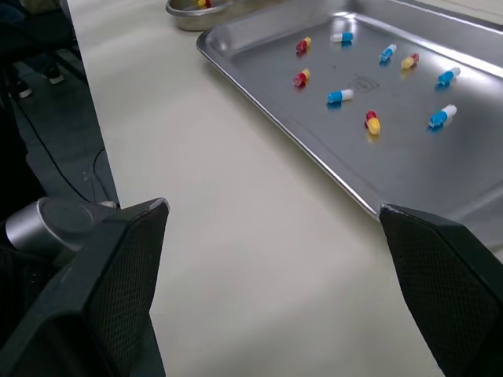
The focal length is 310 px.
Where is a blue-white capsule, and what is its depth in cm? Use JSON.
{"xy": [344, 94], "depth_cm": 23.9}
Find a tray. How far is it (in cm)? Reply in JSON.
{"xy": [383, 164], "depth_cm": 19.1}
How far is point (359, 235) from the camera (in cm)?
15.8
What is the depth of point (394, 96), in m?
0.239
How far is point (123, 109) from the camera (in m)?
0.275
